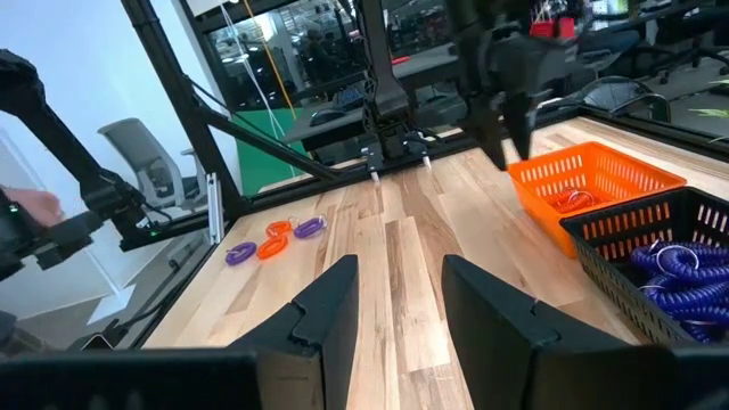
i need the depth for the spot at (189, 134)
69.5 cm

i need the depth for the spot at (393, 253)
46.3 cm

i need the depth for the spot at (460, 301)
9.0 cm

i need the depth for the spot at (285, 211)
72.7 cm

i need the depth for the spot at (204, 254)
64.7 cm

